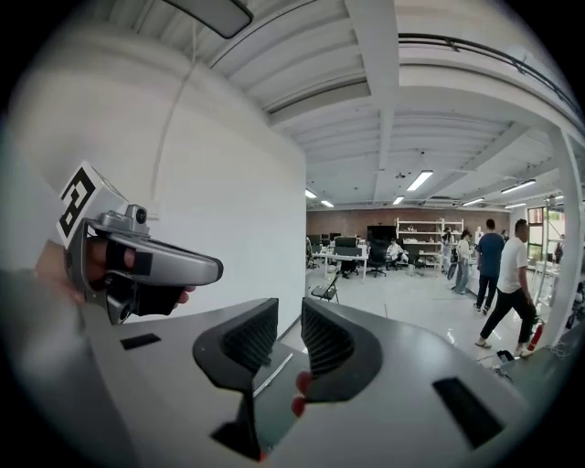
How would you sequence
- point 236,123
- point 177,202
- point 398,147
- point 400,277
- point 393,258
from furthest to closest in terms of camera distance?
point 393,258, point 400,277, point 398,147, point 236,123, point 177,202

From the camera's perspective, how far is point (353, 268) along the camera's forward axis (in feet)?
13.549

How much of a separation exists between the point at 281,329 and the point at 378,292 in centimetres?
269.6

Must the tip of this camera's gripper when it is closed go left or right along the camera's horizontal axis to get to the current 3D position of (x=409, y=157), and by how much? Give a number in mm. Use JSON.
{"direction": "right", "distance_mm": 2217}

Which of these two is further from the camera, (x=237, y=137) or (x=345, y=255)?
(x=345, y=255)

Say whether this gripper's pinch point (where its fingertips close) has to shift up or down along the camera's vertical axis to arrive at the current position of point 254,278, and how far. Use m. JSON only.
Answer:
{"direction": "down", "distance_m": 0.407}

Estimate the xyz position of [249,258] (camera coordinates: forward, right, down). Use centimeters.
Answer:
(122.1, -39.5, 25.3)

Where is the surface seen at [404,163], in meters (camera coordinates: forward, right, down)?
(2.205, 2.281, -1.385)

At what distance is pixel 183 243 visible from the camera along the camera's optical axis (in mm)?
719

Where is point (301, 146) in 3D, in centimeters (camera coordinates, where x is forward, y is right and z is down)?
(210.6, 13.6, -141.0)

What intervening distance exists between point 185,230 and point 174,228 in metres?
0.072

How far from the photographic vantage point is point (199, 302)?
0.786m

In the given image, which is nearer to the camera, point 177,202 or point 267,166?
point 177,202

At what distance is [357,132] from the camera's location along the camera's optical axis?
5.422 feet

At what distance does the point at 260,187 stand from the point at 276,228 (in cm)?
48.4

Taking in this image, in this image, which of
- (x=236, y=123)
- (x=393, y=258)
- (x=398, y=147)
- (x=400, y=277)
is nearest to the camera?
(x=236, y=123)

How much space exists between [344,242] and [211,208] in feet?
11.993

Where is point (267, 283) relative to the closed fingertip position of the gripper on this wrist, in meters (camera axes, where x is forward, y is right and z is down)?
(1.323, -0.272, 0.524)

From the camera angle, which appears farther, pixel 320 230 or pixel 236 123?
pixel 320 230

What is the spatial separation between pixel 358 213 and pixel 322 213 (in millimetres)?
1478

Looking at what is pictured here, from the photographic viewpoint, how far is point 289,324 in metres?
1.828

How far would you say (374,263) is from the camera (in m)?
4.360

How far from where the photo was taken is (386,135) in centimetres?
134.9

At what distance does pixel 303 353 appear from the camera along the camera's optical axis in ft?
3.674

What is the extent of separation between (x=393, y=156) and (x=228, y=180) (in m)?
2.833

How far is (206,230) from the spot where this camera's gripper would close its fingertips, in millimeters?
957

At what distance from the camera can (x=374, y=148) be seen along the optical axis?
6.454 ft
